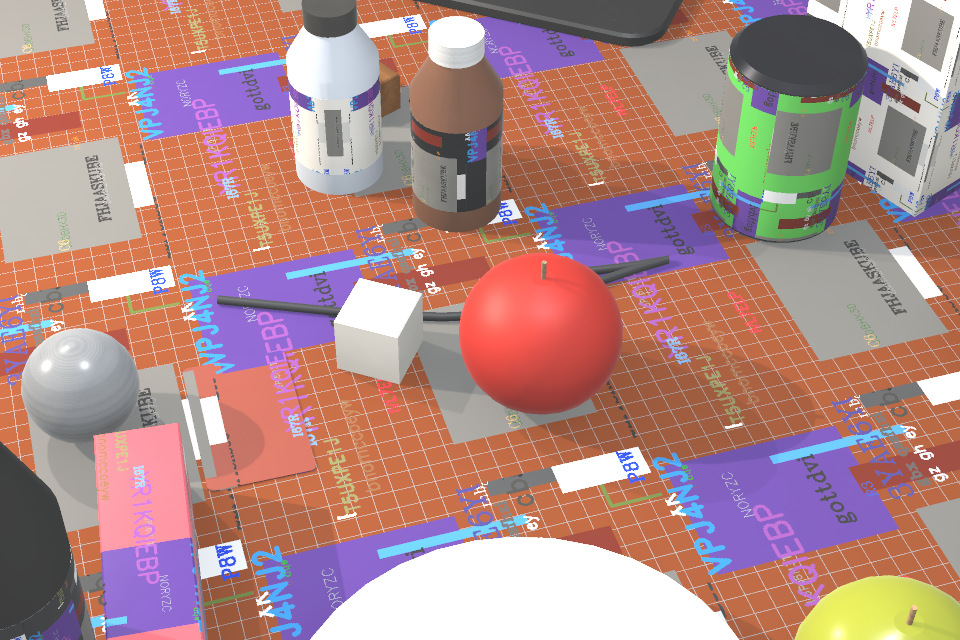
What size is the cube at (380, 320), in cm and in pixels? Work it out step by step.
Real size ≈ 4.8 cm
Edges: (367, 375), (389, 285)
Apparent size = √((389 − 367)² + (375 − 285)²) = 93 px
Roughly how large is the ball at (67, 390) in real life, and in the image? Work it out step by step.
Real size ≈ 5.6 cm
Edges: (26, 409), (133, 360)
Apparent size = √((133 − 26)² + (409 − 360)²) = 118 px
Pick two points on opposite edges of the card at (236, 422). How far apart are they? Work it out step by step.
Real size ≈ 5.4 cm
Edges: (195, 431), (299, 409)
Apparent size = √((299 − 195)² + (431 − 409)²) = 106 px
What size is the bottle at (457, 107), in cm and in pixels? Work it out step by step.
Real size ≈ 12.5 cm
Edges: (457, 16), (457, 231)
Apparent size = 231 − 16 = 215 px
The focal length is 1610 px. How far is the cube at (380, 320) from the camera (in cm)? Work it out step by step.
Distance = focal length × real size ÷ apparent size = 1610 × 4.8 ÷ 93 = 83.1 cm
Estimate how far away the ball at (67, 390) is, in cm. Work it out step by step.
Distance = focal length × real size ÷ apparent size = 1610 × 5.6 ÷ 118 = 76.4 cm
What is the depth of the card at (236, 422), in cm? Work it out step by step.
Distance = focal length × real size ÷ apparent size = 1610 × 5.4 ÷ 106 = 82.0 cm
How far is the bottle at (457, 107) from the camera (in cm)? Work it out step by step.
Distance = focal length × real size ÷ apparent size = 1610 × 12.5 ÷ 215 = 93.6 cm
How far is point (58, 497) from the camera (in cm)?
77.9
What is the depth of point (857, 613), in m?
0.645
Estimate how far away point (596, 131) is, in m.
0.990
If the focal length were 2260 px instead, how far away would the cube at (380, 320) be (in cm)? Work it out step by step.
Distance = focal length × real size ÷ apparent size = 2260 × 4.8 ÷ 93 = 116.6 cm
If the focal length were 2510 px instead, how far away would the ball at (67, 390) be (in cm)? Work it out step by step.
Distance = focal length × real size ÷ apparent size = 2510 × 5.6 ÷ 118 = 119.1 cm
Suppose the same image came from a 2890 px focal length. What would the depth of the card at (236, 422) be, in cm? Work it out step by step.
Distance = focal length × real size ÷ apparent size = 2890 × 5.4 ÷ 106 = 147.2 cm
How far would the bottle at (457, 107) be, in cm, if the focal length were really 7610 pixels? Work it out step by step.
Distance = focal length × real size ÷ apparent size = 7610 × 12.5 ÷ 215 = 442.4 cm
